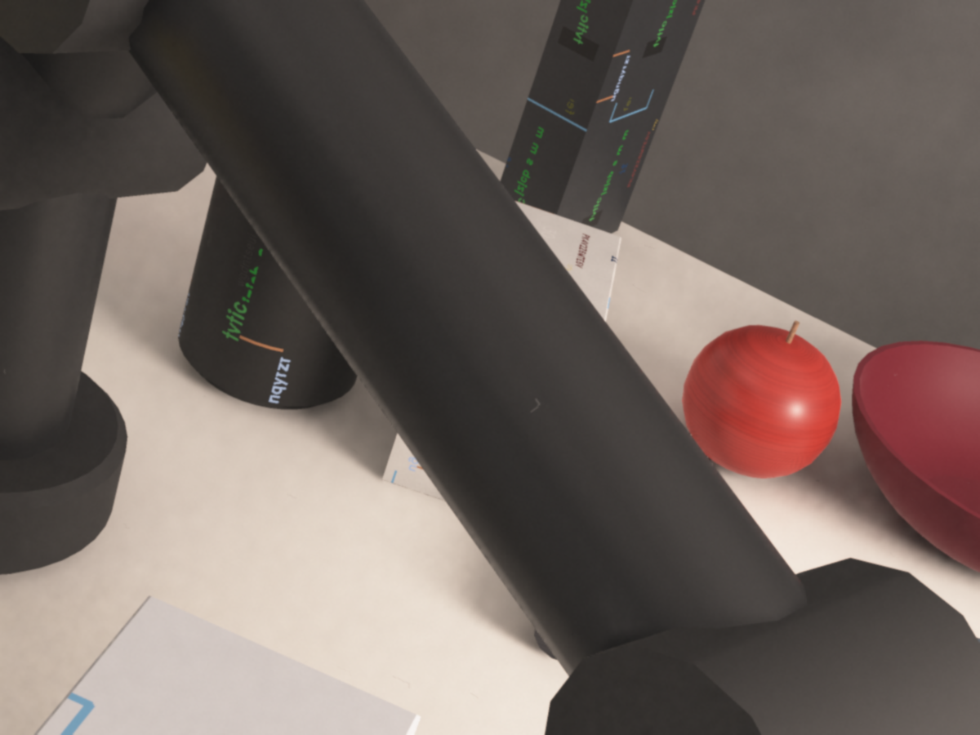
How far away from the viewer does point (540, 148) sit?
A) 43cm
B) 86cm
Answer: B
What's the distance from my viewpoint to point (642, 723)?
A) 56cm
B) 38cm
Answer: B
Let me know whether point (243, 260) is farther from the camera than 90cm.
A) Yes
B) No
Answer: B
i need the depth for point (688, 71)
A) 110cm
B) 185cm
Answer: A
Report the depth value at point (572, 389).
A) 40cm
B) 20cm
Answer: A
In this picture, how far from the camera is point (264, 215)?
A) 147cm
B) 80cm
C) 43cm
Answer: C
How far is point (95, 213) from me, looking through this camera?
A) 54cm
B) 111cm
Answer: A
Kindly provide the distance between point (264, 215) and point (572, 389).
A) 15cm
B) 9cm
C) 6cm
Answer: B
